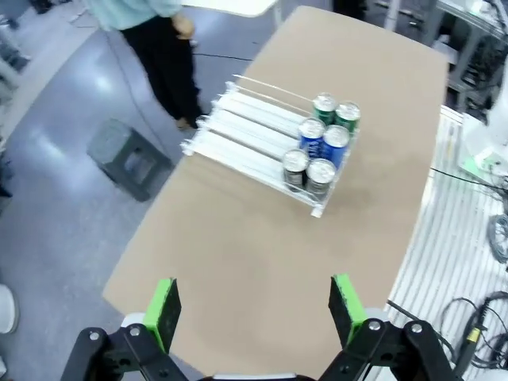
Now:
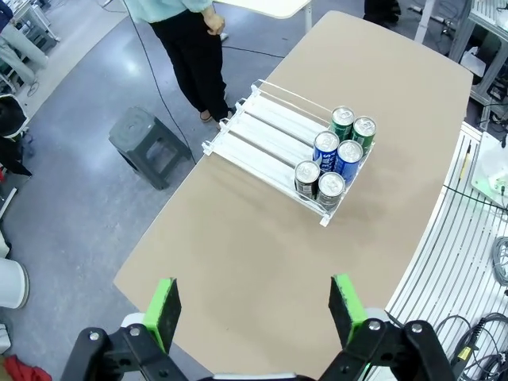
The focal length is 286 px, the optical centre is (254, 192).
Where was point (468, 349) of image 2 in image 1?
[477, 330]
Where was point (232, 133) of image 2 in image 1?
[213, 131]
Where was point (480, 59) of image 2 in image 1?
[451, 47]
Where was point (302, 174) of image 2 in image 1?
[289, 163]
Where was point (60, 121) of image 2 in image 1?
[37, 139]
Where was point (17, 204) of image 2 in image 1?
[1, 227]
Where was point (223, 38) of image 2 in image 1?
[193, 45]
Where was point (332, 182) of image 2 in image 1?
[322, 169]
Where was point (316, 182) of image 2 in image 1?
[305, 170]
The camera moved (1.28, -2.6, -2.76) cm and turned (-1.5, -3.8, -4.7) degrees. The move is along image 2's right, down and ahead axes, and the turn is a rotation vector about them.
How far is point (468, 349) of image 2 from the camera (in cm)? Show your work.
Same point in image 1: (477, 330)
Lens distortion: too large to triangulate
Depth by eye ≈ 54.4 cm
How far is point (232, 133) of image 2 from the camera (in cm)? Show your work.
Same point in image 1: (213, 131)
Lens distortion: small
Corrected for the turn = (213, 131) rotated by (1.5, 3.8, 4.7) degrees = (237, 121)
Parallax in y = 121 − 133 = -12 px
Pixels from centre = 121 − 192 = -71 px
Depth = (focal length × move down − pixels from centre × move ahead) / parallax = (286 × (-2.6) − (-71) × (-2.76)) / (-12) = (-743.6 − 195.96) / (-12) = -939.56 / (-12) = 78.3 cm
